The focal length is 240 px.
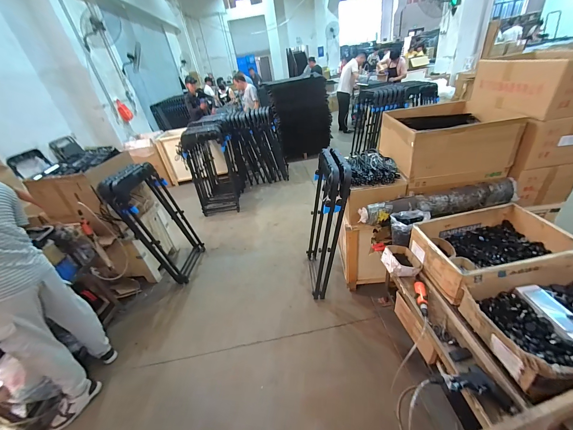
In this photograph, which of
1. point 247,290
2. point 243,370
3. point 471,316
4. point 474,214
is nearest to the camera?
point 471,316

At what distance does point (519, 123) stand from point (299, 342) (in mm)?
1794

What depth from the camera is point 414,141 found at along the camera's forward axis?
129.7cm

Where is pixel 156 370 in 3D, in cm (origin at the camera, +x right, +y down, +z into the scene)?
(-87.6, 104.3, 163.9)

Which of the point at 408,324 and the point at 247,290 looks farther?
the point at 247,290

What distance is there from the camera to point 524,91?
1264 millimetres

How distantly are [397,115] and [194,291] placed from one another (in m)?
2.233

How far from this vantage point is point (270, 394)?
1.460m

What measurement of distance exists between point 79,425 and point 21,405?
0.405 meters

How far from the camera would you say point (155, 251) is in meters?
2.133

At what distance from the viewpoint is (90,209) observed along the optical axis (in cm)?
177.6

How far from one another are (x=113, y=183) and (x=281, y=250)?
155.9 cm

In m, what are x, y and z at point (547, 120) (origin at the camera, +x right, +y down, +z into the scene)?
(1.313, -0.474, 1.224)

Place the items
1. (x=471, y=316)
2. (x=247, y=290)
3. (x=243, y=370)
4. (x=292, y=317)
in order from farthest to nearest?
1. (x=247, y=290)
2. (x=292, y=317)
3. (x=243, y=370)
4. (x=471, y=316)

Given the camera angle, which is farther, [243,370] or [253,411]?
[243,370]

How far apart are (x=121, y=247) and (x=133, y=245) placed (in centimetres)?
8.7

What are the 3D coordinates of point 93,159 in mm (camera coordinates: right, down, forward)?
(-1556, -444, 1961)

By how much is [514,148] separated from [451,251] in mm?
720

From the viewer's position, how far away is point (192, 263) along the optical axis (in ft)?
8.434

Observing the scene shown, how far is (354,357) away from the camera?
1.520 meters

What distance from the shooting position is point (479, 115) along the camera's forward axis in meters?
1.576

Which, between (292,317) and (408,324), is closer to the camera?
(408,324)

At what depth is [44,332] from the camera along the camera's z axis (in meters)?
1.334
